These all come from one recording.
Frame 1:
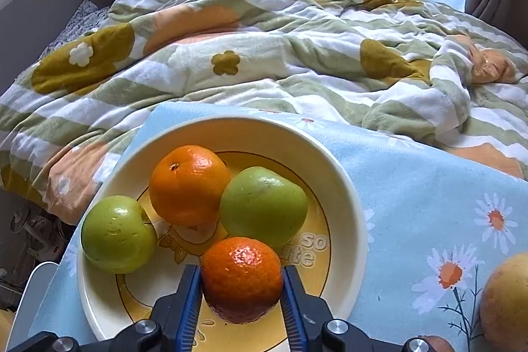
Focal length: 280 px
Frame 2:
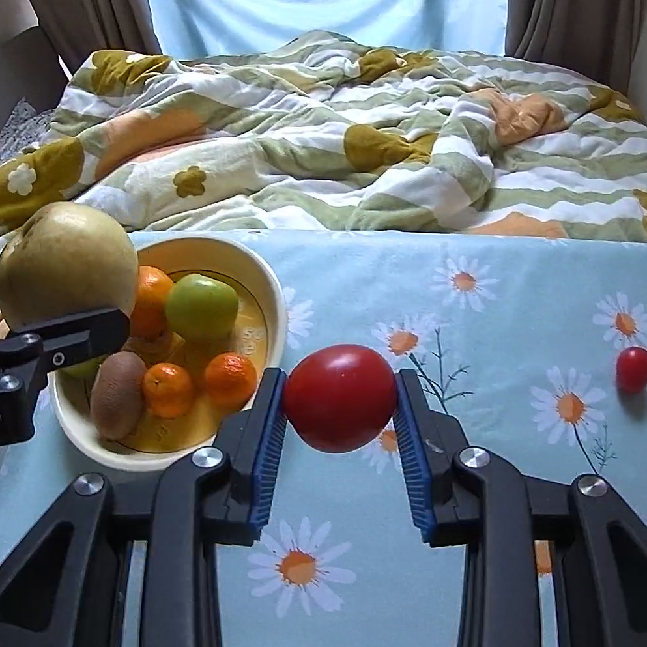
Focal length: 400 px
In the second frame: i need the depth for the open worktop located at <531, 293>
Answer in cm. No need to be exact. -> 30 cm
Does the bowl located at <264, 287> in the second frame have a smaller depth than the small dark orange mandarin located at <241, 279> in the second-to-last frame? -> no
